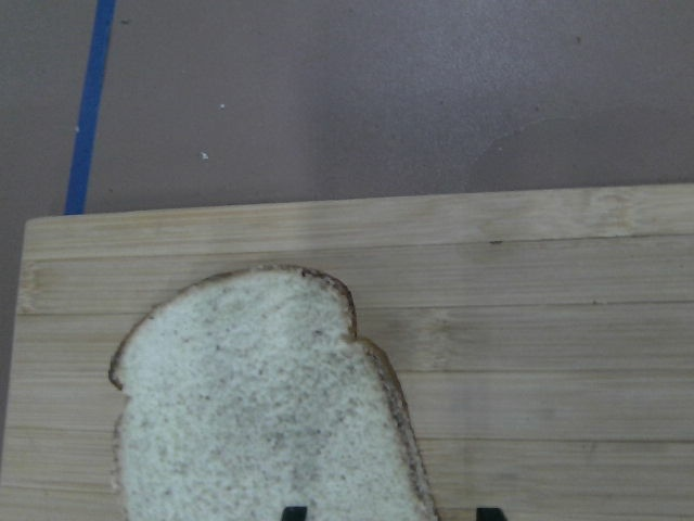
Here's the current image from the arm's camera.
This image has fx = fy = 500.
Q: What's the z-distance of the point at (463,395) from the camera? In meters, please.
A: About 0.176 meters
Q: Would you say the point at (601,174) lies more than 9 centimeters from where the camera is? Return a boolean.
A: True
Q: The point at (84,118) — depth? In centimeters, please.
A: About 23.9 centimeters
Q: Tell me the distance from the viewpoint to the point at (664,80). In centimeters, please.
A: About 19.9 centimeters
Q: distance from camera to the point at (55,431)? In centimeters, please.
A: About 19.8 centimeters
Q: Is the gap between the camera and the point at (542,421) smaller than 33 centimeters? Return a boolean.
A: True
